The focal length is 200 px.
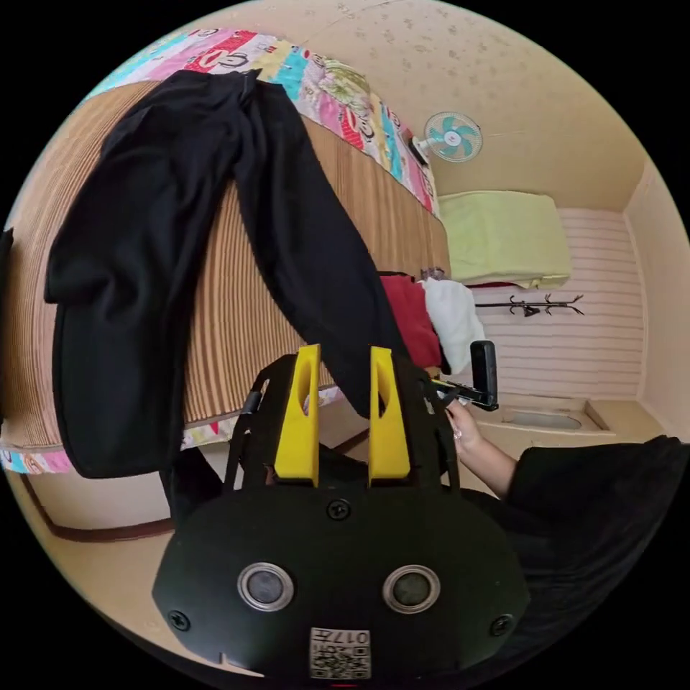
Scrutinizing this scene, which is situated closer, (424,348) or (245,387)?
(245,387)

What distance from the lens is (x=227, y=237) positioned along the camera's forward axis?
255mm

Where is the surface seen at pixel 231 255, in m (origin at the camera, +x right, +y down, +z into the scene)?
(-0.183, -0.152, 0.266)

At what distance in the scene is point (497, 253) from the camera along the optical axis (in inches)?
51.67

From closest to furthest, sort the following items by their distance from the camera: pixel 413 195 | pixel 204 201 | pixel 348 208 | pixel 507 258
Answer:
1. pixel 204 201
2. pixel 348 208
3. pixel 413 195
4. pixel 507 258

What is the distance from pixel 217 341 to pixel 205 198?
222 millimetres

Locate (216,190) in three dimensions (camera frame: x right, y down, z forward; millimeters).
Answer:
(-203, -250, 212)

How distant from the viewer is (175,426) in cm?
21.4

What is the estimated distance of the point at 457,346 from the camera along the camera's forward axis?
528 millimetres

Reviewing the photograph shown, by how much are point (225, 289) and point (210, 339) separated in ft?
0.261

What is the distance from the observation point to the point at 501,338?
5.490ft

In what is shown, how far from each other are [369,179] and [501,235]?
1.508 meters

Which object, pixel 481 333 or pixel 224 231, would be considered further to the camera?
pixel 481 333

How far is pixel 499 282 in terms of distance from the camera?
155.5cm

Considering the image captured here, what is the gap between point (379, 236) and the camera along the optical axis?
1.793ft

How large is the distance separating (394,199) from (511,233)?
1418mm

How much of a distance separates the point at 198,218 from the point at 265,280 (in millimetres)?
149

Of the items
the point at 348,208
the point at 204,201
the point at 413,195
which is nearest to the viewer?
the point at 204,201

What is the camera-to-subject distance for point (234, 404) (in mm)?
293

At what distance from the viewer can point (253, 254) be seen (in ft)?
0.957

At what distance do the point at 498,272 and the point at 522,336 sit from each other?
699 mm

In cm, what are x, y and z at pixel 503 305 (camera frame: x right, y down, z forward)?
(147.0, -44.0, 155.5)

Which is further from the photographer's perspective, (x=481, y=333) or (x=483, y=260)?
(x=483, y=260)
